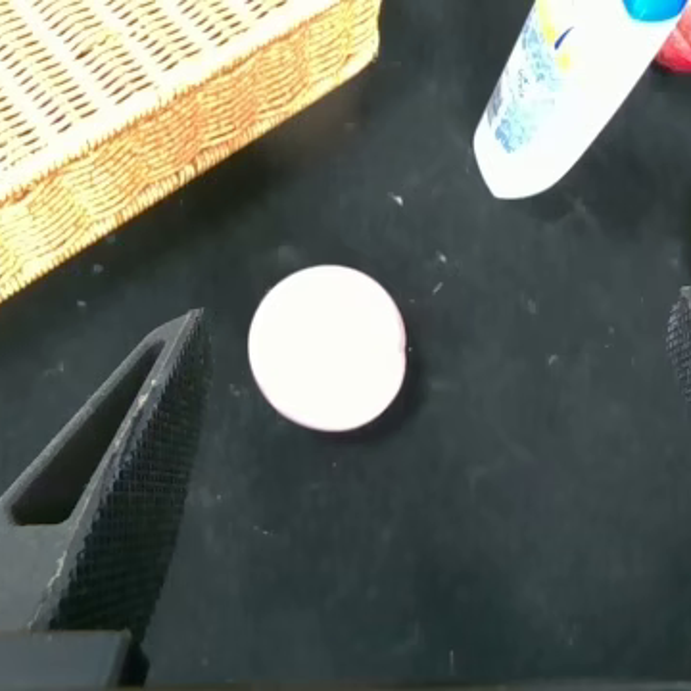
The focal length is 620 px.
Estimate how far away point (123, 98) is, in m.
0.235
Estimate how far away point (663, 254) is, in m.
0.327
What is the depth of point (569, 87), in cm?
23.8
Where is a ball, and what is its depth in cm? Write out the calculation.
Pixel: (329, 346)
Edge pixels: (328, 265), (328, 430)
Size in the image = 430 - 265 = 165 px
Real size ≈ 6.7 cm
Depth = focal length * real size / size in the image = 620 * 6.7 / 165 = 25.2 cm
